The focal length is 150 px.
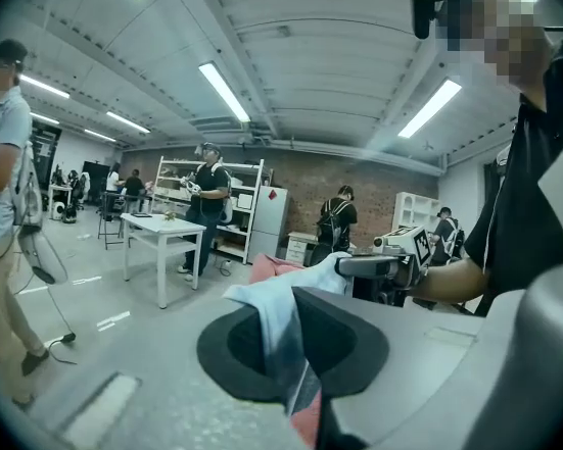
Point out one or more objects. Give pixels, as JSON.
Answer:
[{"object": "cloth", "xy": [279, 323]}]

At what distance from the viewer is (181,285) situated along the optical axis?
5.593 ft

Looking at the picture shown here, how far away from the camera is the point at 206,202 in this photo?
70.79 inches

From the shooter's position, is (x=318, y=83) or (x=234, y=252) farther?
(x=234, y=252)

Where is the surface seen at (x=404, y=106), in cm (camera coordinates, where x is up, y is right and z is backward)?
(168.7, 179.6, -150.5)

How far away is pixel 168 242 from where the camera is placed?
4.754ft

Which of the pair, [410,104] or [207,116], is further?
[207,116]

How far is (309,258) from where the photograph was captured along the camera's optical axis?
281.7 centimetres

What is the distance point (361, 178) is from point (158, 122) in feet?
17.370

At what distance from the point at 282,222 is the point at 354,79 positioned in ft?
8.265

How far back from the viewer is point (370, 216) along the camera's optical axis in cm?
303.2

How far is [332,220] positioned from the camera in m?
1.891

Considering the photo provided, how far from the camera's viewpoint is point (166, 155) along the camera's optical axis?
12.777 feet

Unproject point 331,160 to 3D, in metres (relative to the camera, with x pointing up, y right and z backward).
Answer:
(1.408, 1.105, -3.137)

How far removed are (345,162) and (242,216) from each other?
8.260 ft

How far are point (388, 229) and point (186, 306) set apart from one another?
12.187 feet

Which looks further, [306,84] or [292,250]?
[292,250]

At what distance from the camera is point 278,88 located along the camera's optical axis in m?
1.819
